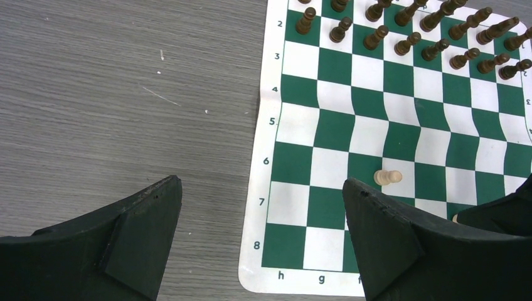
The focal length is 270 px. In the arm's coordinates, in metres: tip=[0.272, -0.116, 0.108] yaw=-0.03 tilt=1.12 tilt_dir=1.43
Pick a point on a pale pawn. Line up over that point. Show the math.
Pale pawn: pixel (384, 177)
Going straight down, the gripper lands at: (240, 197)
Offset right in the image ≈ 0.134 m
Offset up in the image ≈ 0.019 m
Image right, in the arm's axes = (cos(yaw), sin(yaw)) = (cos(-0.03), sin(-0.03)) = (1.000, -0.030)
Image up, in the arm's axes = (-sin(yaw), cos(yaw)) = (0.030, 1.000)
Move = offset right · image right + offset up · image up = 0.134 · (1.000, -0.030) + 0.019 · (0.030, 1.000) = (0.135, 0.015) m
Goal = tip + move = (0.272, -0.116) + (0.135, 0.015) = (0.407, -0.101) m
Distance to move = √(0.135² + 0.015²) = 0.136 m
Lined up already (within 0.02 m)? 0.136 ≥ 0.02, so no
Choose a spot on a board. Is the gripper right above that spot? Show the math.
Board: pixel (366, 111)
Going straight down, the gripper lands at: (240, 197)
Offset right in the image ≈ 0.124 m
Offset up in the image ≈ 0.086 m
Image right, in the arm's axes = (cos(yaw), sin(yaw)) = (cos(-0.03), sin(-0.03)) = (1.000, -0.030)
Image up, in the arm's axes = (-sin(yaw), cos(yaw)) = (0.030, 1.000)
Move = offset right · image right + offset up · image up = 0.124 · (1.000, -0.030) + 0.086 · (0.030, 1.000) = (0.127, 0.082) m
Goal = tip + move = (0.272, -0.116) + (0.127, 0.082) = (0.399, -0.034) m
Distance to move = √(0.127² + 0.082²) = 0.151 m
Lined up (within 0.02 m)? 0.151 ≥ 0.02, so no
